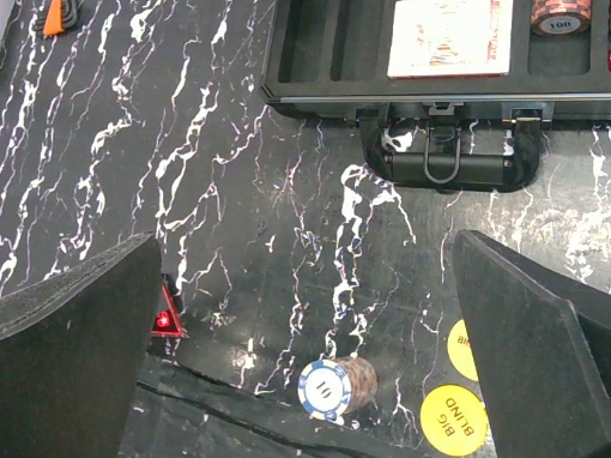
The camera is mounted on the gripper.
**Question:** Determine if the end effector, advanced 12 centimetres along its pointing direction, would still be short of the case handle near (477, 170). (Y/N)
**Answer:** Y

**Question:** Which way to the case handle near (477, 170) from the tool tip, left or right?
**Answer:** Going by the photo, right.

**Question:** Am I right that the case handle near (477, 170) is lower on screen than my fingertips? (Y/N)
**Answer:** N.

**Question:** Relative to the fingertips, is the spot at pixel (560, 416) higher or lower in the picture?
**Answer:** In the picture, the spot at pixel (560, 416) appears lower than the fingertips.

